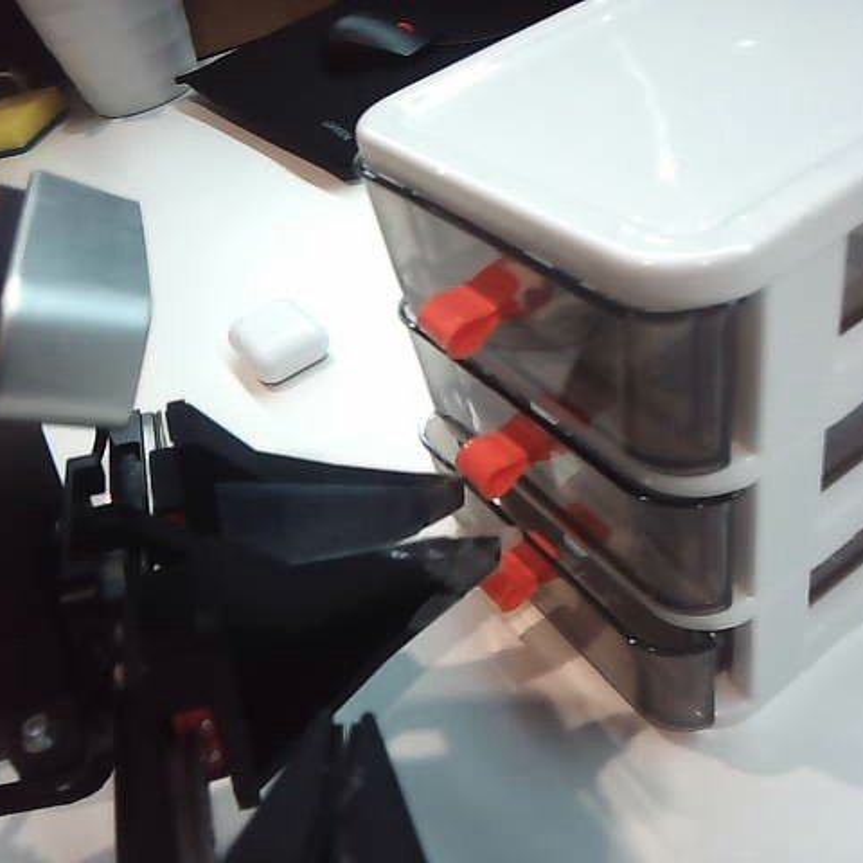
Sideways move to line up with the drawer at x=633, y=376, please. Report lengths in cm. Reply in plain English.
4.9 centimeters right, more or less.
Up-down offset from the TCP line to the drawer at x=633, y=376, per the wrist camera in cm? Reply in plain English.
Target offset 0.4 centimeters up.
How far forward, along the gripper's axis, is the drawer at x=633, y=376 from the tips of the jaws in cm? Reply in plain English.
8.6 centimeters more.
